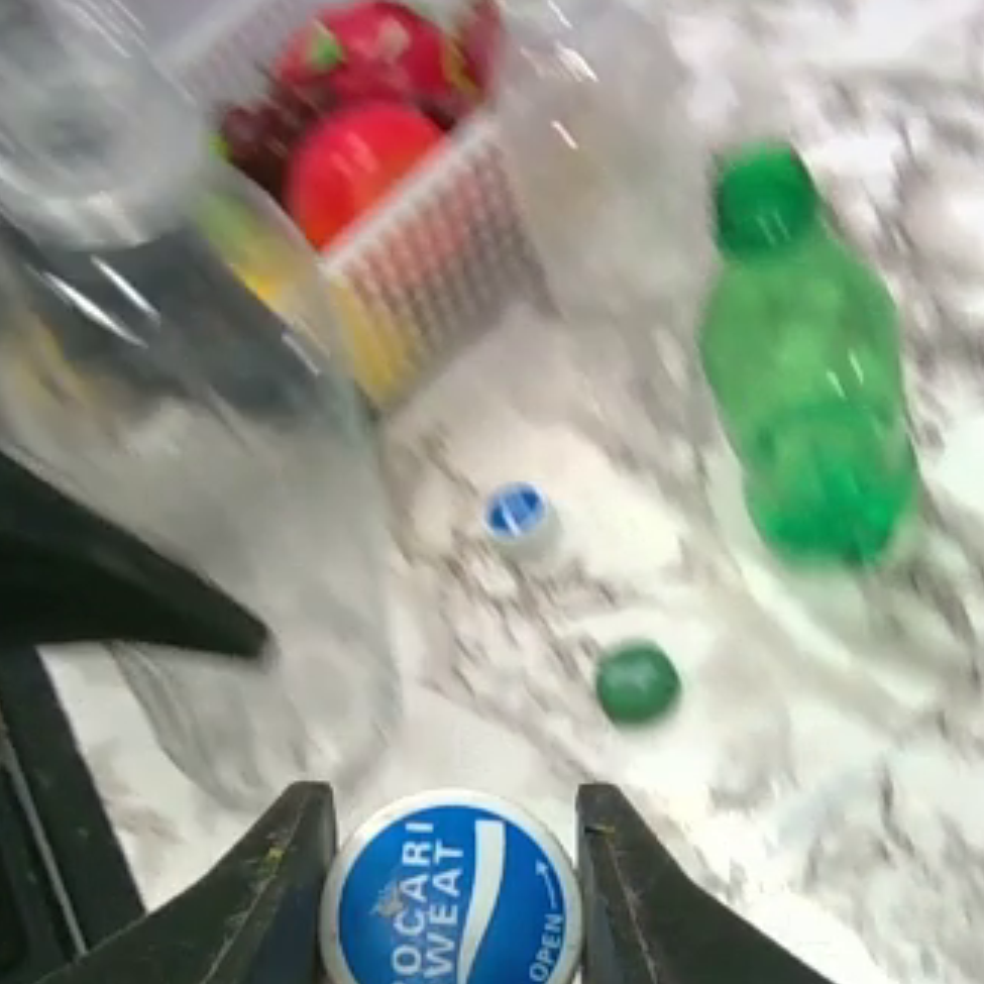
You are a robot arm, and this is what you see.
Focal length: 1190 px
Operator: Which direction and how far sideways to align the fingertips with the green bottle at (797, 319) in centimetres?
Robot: Something like 9.2 cm right.
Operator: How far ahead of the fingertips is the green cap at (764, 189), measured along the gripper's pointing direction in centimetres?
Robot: Approximately 22.9 cm.
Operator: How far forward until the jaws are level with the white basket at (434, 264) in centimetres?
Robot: About 39.7 cm.
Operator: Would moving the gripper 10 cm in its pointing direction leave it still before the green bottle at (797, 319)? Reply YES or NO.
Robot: YES
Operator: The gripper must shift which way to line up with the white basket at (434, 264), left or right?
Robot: Should be left.
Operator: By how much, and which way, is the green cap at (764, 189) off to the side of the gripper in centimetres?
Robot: Probably 7.9 cm right.
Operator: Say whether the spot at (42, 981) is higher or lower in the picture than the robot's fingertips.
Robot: In the picture, the spot at (42, 981) appears lower than the robot's fingertips.
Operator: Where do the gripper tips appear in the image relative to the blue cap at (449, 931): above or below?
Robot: The gripper tips appear above the blue cap at (449, 931) in the image.
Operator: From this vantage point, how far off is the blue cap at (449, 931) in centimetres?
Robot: It's about 12.4 cm away.
